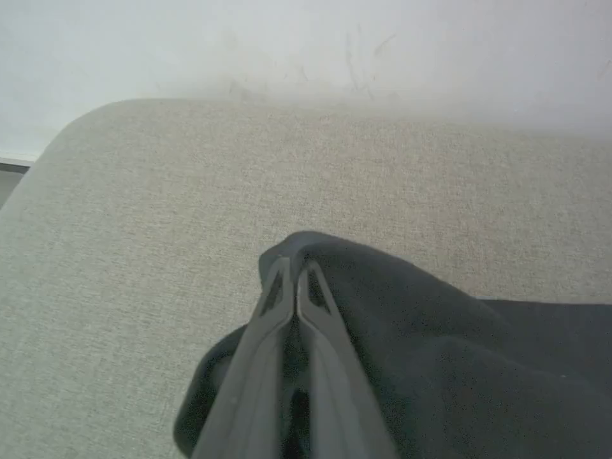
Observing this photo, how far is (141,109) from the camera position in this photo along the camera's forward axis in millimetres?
331

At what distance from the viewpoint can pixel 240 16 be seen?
1.085ft

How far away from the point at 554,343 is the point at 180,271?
23.6 centimetres

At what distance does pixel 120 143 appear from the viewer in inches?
11.71

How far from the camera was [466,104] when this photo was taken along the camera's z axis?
0.358 metres

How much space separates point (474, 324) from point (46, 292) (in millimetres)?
277

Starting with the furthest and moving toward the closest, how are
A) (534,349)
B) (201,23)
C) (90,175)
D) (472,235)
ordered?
(201,23), (90,175), (472,235), (534,349)

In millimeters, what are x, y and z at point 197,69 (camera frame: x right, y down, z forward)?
(-142, -210, 403)

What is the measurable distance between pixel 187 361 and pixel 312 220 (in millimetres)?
120

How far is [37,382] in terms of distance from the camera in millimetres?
183

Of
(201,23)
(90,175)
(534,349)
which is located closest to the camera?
(534,349)

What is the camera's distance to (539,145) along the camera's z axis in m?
0.271

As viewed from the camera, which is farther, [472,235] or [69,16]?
[69,16]

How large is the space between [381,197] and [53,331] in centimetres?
24.0

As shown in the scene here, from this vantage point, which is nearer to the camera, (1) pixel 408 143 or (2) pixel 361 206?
(2) pixel 361 206

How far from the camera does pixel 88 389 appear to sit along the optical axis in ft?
0.586

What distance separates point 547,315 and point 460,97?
0.263 metres

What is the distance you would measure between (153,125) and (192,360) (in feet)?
0.777

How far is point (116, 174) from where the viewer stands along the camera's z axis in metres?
0.272

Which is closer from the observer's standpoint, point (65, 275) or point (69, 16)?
point (65, 275)

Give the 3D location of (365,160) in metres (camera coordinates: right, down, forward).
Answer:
(0.050, -0.058, 0.265)

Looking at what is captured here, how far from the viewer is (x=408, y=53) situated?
32.3 cm

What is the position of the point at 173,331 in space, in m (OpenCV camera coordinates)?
(-0.081, 0.062, 0.192)
